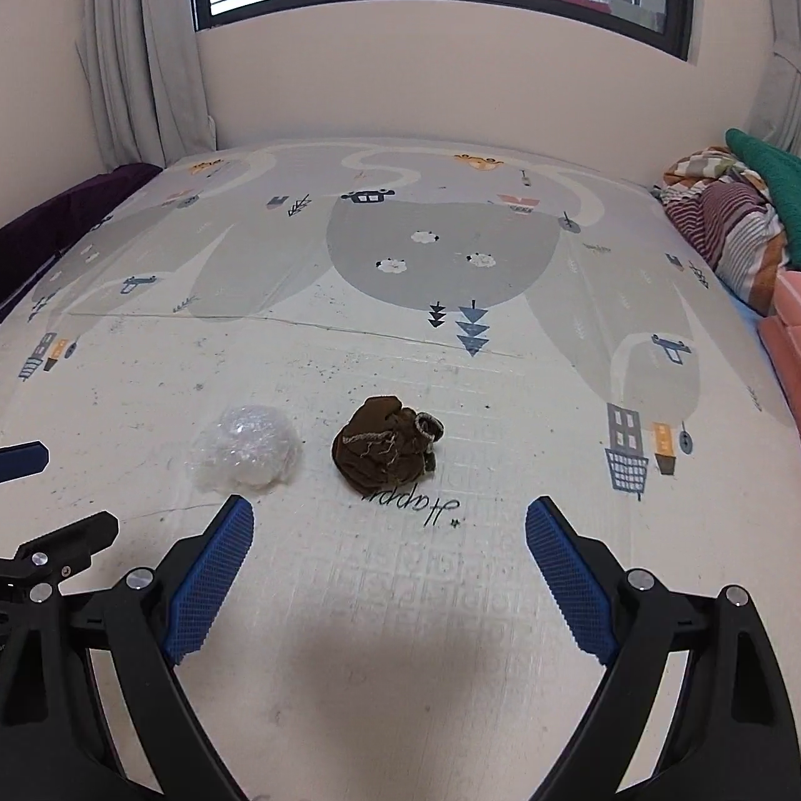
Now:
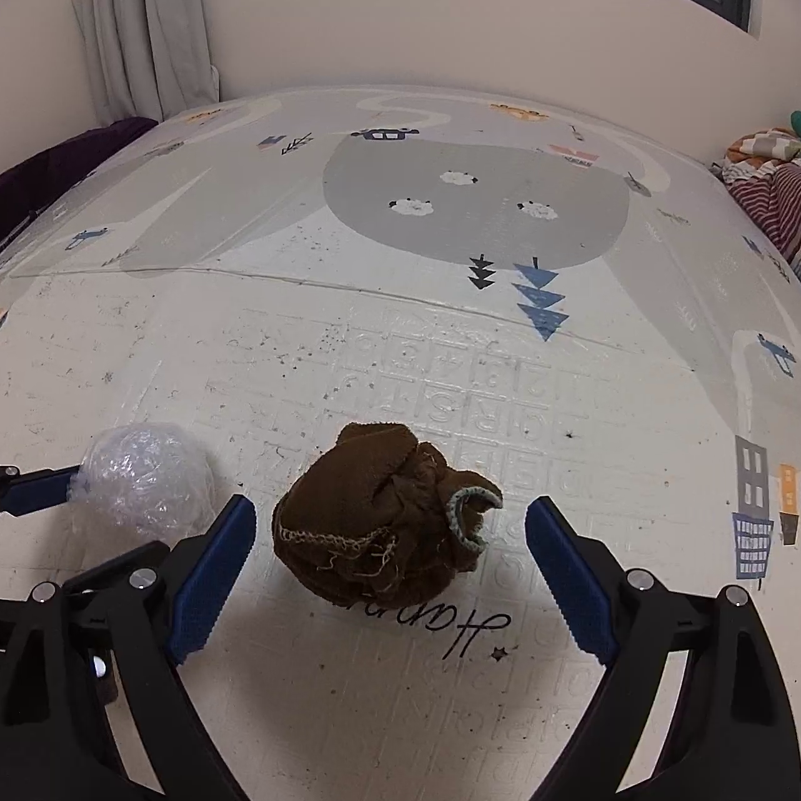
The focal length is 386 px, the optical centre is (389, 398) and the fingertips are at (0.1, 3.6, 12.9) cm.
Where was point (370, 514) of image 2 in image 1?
[384, 425]
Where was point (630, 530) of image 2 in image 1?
[527, 457]
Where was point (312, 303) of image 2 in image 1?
[337, 341]
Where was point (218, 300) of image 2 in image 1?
[276, 338]
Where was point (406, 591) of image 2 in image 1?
[401, 465]
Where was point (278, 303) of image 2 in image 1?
[316, 341]
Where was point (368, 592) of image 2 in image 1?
[384, 468]
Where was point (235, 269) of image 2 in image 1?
[284, 318]
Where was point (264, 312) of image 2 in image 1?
[308, 346]
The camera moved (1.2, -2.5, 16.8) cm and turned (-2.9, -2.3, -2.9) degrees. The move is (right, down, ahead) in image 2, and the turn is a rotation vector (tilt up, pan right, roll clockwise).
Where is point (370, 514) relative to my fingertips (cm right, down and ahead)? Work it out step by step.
Match in image 1: (384, 425)
Lens distortion: small
Without the rotation = (384, 425) rotated by (2.9, 2.3, 2.9) degrees = (399, 406)
Shift in y = 406 - 514 = -108 px
Pixels from centre = 406 - 398 = 8 px
Depth = (focal length × move down - pixels from centre × move ahead) / shift = (386 × (-2.5) - 8 × 16.8) / (-108) = (-965 - 134.4) / (-108) = -1099.4 / (-108) = 10.2 cm
Right of the camera = (x - centre x) × depth / focal length = (370 - 389) × 10.2 / 386 = -0.5 cm
Down from the camera = (y - centre y) × depth / focal length = (514 - 398) × 10.2 / 386 = 3.1 cm
Offset = (right, down, depth) - fingertips = (-0.5, 3.1, 10.2) - (0.1, 3.6, 12.9) = (-0.6, -0.5, -2.7) cm
Would closing now pinch that exact spot? maybe
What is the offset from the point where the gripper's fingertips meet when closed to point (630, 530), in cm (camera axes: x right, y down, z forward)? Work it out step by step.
Match in image 1: (527, 457)
Lens distortion: too large to triangulate
Depth by eye ≈ 16.1 cm
Right of the camera ≈ 12.4 cm
Down from the camera ≈ 6.8 cm
Offset = (right, down, depth) - fingertips = (12.4, 6.8, 16.1) - (0.1, 3.6, 12.9) = (12.3, 3.2, 3.2) cm
Would closing now pinch that exact spot? no
